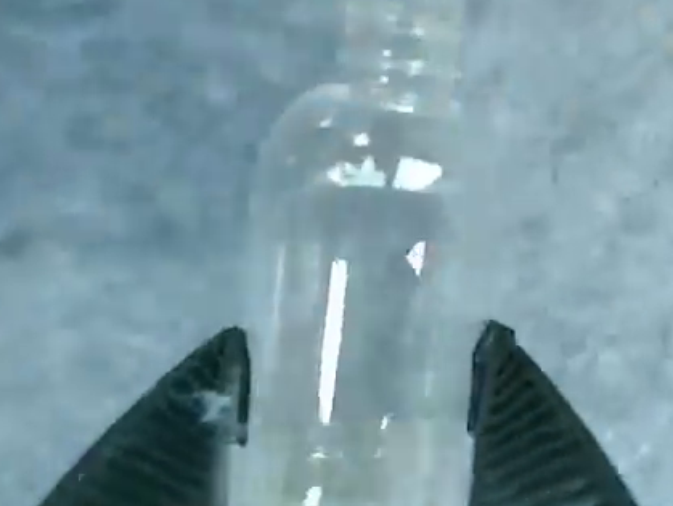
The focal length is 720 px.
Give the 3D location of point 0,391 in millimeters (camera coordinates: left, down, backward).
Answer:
(67, 28, -152)

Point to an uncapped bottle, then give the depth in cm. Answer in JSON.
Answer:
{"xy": [362, 199], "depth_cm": 13.4}

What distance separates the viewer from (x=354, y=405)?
0.14m

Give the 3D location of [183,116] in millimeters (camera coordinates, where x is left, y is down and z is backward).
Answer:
(28, -25, -132)

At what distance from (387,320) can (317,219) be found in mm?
23

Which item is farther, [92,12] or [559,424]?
[92,12]

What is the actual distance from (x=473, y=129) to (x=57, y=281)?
85mm

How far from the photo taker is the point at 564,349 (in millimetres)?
150

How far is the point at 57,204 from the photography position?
13.8cm

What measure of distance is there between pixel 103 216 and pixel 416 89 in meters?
0.06

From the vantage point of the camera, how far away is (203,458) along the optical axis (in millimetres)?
96

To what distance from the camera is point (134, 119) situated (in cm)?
13.2

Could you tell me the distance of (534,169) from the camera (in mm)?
136

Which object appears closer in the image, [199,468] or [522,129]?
[199,468]

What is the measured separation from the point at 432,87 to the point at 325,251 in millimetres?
36

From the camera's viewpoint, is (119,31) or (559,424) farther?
(119,31)

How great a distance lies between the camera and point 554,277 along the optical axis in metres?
0.14

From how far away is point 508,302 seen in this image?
146 millimetres
